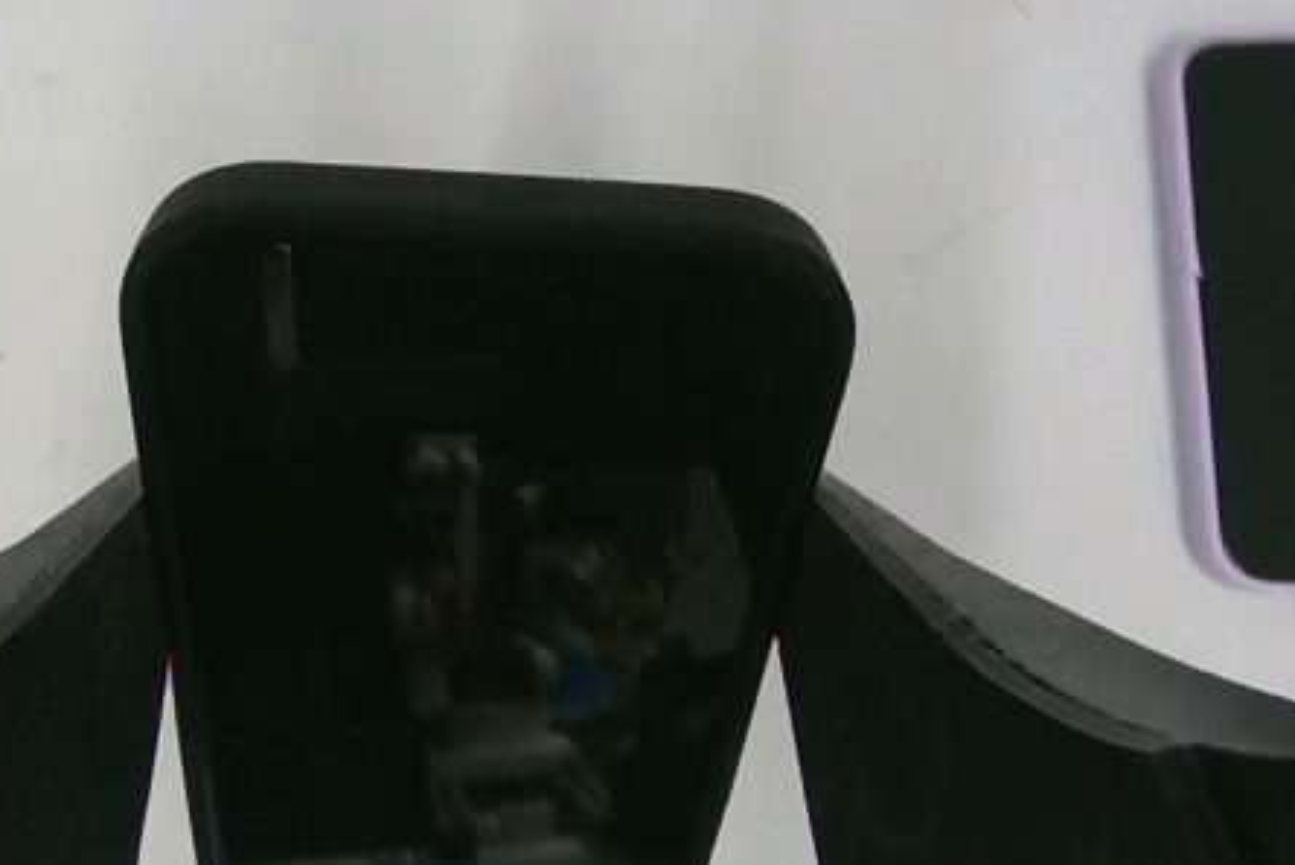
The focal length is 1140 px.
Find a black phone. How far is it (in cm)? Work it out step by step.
Location: (487, 435)
Edge pixels: (165, 578), (778, 614)
Span in the image = √((778 - 165)² + (614 - 578)²) = 614 px
Real span ≈ 7.2 cm
Depth = focal length × real span / span in the image = 1140 × 7.2 / 614 = 13.4 cm
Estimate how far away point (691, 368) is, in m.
0.118
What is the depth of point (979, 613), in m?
0.092
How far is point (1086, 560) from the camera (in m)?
0.301
